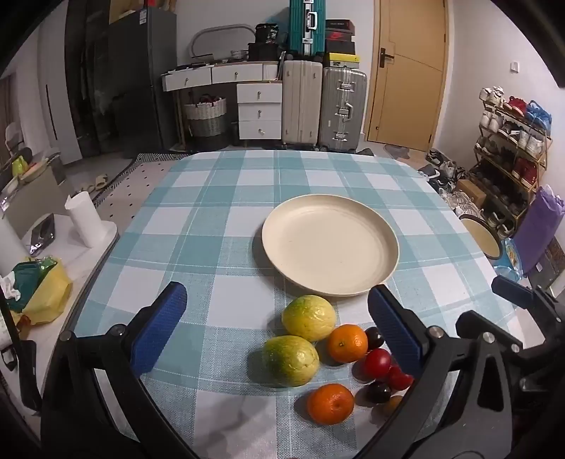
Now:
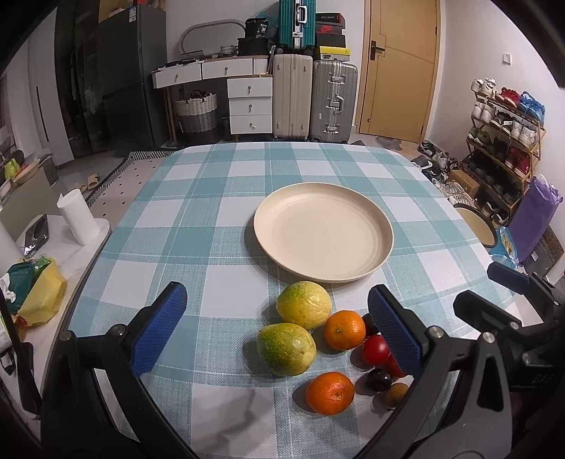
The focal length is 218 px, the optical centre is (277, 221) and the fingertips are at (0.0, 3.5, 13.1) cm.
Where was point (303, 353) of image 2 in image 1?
[306, 366]
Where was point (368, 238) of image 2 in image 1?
[374, 252]
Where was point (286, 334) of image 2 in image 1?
[291, 347]
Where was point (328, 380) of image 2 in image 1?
[329, 392]
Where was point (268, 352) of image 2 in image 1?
[272, 364]
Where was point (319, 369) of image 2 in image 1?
[321, 381]
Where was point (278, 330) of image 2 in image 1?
[283, 343]
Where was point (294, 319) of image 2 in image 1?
[299, 332]
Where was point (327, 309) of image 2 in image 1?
[332, 323]
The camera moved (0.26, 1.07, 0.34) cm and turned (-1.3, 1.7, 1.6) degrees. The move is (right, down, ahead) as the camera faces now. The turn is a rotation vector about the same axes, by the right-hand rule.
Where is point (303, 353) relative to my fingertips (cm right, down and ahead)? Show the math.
Match in image 1: (306, 366)
Lens distortion: too large to triangulate
Depth by eye ≈ 16.8 cm
Right of the camera ≈ 2.3 cm
Down from the camera ≈ 11.9 cm
Offset = (right, down, depth) - fingertips = (2.3, 11.9, 16.8) - (0.0, 3.5, 13.1) = (2.3, 8.4, 3.7) cm
Between the fingers? no
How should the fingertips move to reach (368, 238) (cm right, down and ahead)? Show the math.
Match in image 1: (374, 252)
Lens distortion: small
With the camera's turn undone = (374, 252) rotated by (1.3, -1.7, -1.6) degrees = (367, 244)
Parallax in y = 244 - 238 = 6 px, too small to triangulate
Depth by eye ≈ 33.3 cm
Right of the camera ≈ 14.9 cm
Down from the camera ≈ 2.9 cm
Offset = (right, down, depth) - fingertips = (14.9, 2.9, 33.3) - (0.0, 3.5, 13.1) = (14.9, -0.6, 20.2) cm
Between the fingers? no
